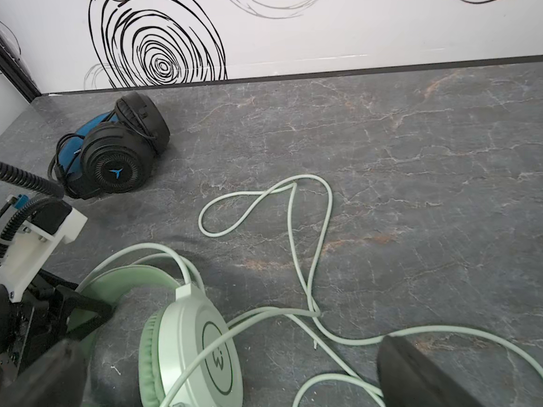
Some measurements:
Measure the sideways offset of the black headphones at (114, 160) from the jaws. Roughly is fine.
About 15 cm to the left, I think.

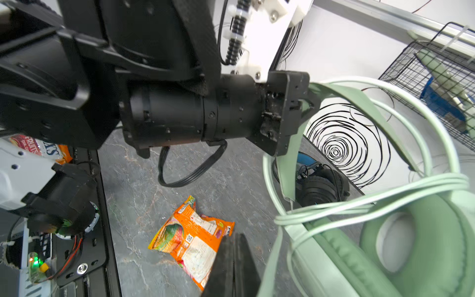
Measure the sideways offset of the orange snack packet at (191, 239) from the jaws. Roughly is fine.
About 8 cm to the left, I think.

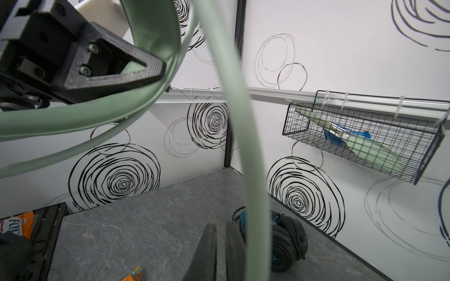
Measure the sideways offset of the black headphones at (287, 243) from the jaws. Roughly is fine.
About 17 cm to the right, I think.

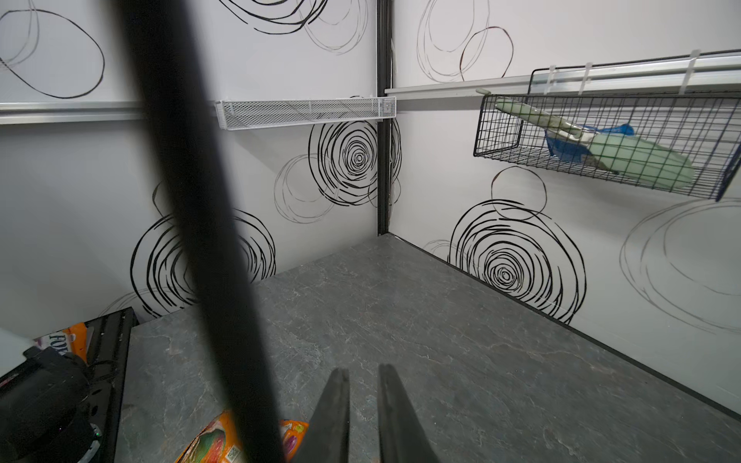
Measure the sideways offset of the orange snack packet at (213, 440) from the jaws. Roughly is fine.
About 17 cm to the left, I think.

